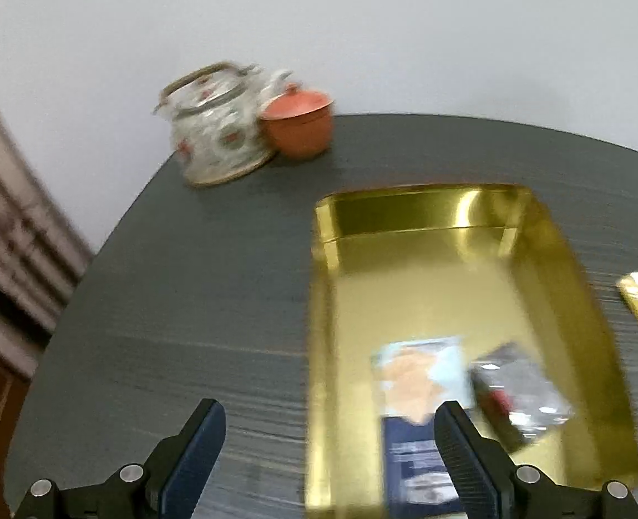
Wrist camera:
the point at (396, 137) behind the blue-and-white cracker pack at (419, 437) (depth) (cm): 24.9
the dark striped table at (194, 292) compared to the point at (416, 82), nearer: dark striped table at (194, 292)
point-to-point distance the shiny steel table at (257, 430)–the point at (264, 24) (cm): Not in view.
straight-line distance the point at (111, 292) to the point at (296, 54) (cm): 38.0
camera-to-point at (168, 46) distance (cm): 41.4
